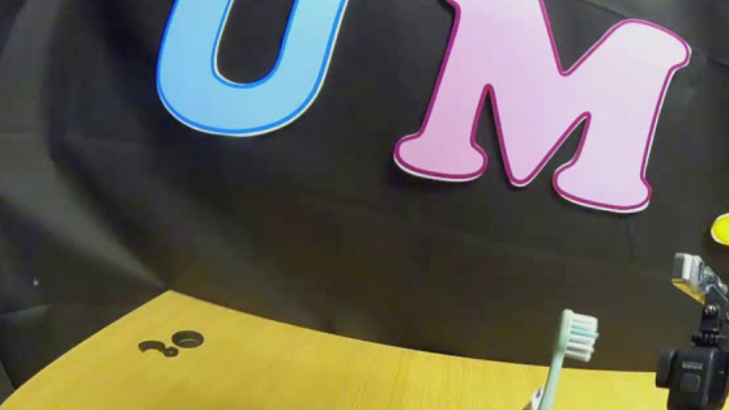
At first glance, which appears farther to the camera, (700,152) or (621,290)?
(621,290)

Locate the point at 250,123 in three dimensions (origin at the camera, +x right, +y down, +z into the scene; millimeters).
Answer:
(-169, -126, 569)

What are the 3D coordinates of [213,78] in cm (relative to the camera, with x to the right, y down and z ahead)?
(-23.7, -20.0, 56.2)

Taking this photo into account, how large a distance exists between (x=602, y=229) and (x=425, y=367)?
36.8 cm

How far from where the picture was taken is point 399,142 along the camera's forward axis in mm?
538

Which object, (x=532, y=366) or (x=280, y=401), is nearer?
(x=280, y=401)

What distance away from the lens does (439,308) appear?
609 millimetres

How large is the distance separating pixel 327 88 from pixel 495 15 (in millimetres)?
241

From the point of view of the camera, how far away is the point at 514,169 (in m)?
0.52

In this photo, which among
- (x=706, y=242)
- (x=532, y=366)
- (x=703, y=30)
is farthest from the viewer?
(x=532, y=366)

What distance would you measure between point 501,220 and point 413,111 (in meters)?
0.20

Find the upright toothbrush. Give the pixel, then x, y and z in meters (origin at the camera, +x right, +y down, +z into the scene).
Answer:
(568,344), at (0.078, 0.064, 0.142)

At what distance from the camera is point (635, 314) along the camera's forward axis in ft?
1.73

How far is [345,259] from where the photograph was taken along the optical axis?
2.012 ft

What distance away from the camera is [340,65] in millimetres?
531

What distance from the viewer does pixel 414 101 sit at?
0.52 m

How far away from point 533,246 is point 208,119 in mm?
516

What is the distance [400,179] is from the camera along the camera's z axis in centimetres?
55.4
